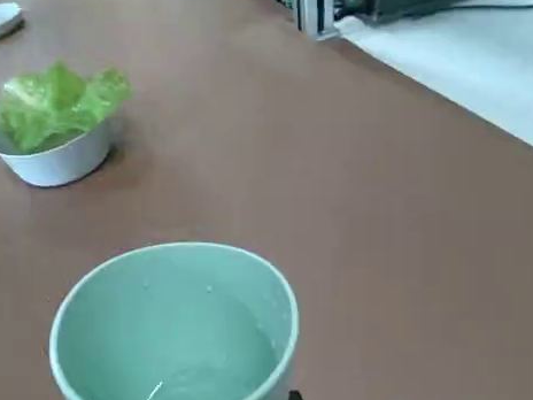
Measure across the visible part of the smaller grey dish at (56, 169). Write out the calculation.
Physical size ≈ 9.9 cm
Opposite edges: (3, 160), (109, 150)
Size in the image = √((109 − 3)² + (160 − 150)²) = 106 px
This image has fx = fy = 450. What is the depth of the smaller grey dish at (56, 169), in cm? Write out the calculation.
Depth = focal length × physical size / size in the image = 450 × 9.9 / 106 = 42.0 cm
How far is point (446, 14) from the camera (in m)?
0.57
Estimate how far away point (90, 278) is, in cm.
13.7
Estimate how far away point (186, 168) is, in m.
0.42
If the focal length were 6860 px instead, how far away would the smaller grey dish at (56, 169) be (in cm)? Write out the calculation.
Depth = focal length × physical size / size in the image = 6860 × 9.9 / 106 = 640.7 cm
